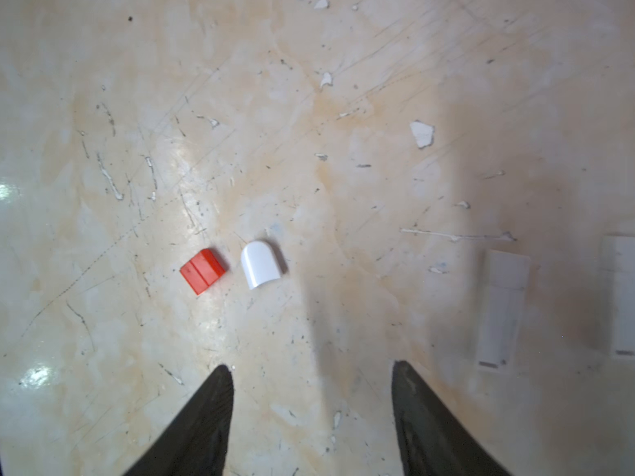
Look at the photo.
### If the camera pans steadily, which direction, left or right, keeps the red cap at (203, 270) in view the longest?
left

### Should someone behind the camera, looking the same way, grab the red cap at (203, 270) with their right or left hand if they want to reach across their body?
right

